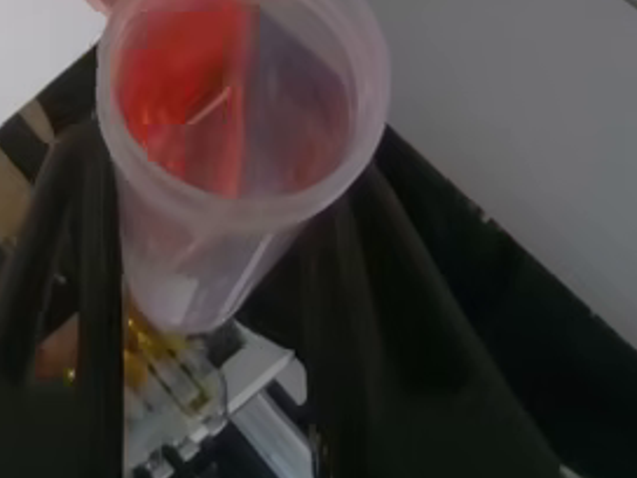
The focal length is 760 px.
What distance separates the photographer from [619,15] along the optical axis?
404 mm

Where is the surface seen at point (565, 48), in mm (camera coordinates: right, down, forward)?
(133, -107, 455)

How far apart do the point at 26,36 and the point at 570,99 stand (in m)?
0.325

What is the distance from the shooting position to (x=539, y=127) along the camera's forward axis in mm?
541

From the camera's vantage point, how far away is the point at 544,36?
0.462 m

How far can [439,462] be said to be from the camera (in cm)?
7.8

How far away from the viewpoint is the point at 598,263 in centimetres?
63.8

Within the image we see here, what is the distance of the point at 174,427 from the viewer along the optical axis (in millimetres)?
1210

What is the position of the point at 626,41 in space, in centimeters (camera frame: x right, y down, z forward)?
(14.9, -9.9, 41.4)

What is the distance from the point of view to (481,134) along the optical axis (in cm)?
61.1

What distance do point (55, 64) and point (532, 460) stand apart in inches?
12.54

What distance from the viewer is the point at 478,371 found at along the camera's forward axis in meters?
0.087

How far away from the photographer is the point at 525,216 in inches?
26.20

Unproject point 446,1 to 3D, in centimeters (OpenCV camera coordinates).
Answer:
(7.9, -15.3, 50.8)
